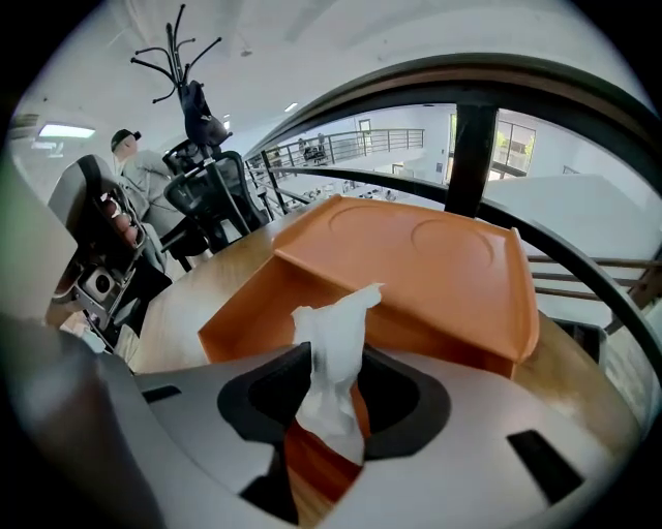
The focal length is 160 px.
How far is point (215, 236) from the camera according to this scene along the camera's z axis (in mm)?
825

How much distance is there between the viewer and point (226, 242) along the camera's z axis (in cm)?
87.6

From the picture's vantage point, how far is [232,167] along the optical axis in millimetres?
700

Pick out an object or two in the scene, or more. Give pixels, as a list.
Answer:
- tissue (334, 331)
- coat stand (185, 69)
- person (130, 155)
- dark railing (475, 134)
- orange box (413, 259)

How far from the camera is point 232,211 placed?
625mm

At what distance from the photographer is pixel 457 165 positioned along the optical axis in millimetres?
173

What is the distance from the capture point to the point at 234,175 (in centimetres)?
72.5
